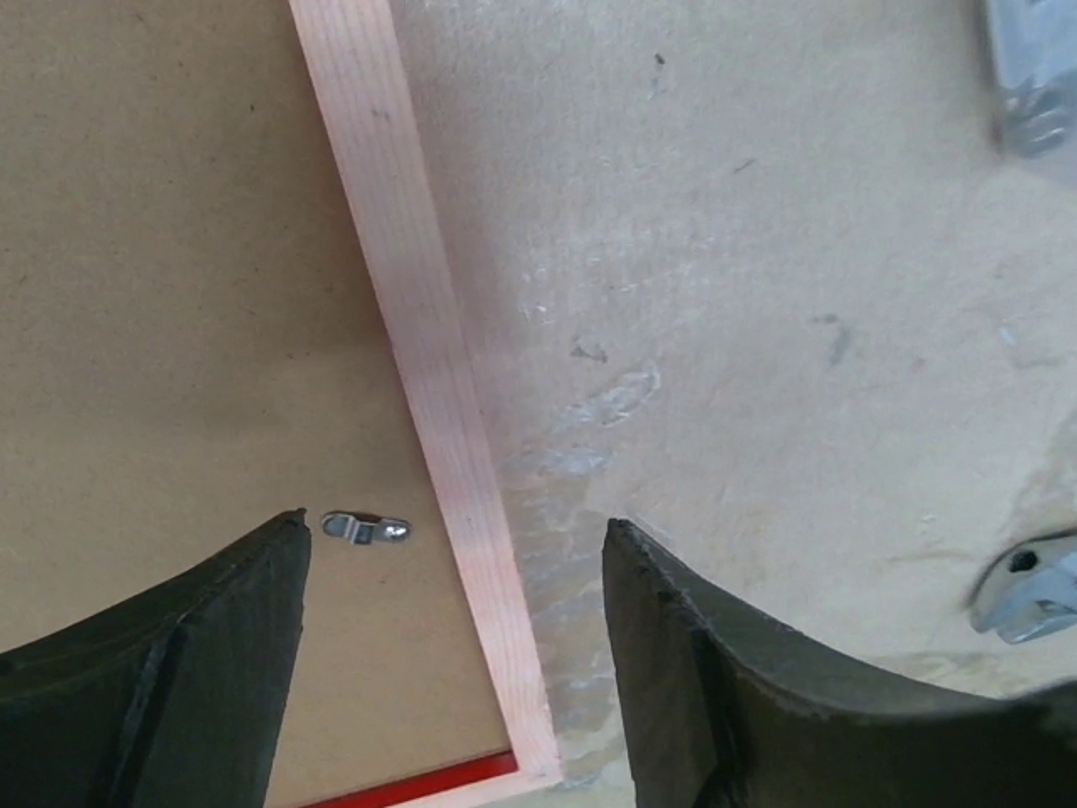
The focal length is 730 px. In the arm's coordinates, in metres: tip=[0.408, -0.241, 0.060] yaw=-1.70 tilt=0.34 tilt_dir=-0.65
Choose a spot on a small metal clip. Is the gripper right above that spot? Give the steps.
Small metal clip: at (362, 529)
Where the gripper would land: (437, 434)
Gap right in the picture ≈ -0.020 m
Gap up in the picture ≈ -0.028 m
Picture right, in the arm's axes = (cos(yaw), sin(yaw)) = (cos(-1.70), sin(-1.70)) = (-0.129, -0.992)
Picture up, in the arm's axes = (-sin(yaw), cos(yaw)) = (0.992, -0.129)
Move = gap right × picture right + gap up × picture up = -0.020 × (-0.129, -0.992) + (-0.028) × (0.992, -0.129) = (-0.025, 0.023) m
Goal = tip + move = (0.408, -0.241) + (-0.025, 0.023) = (0.383, -0.218) m
Distance to move = √((-0.025)² + 0.023²) = 0.034 m
Lined up (within 0.02 m)? 0.034 ≥ 0.02, so no
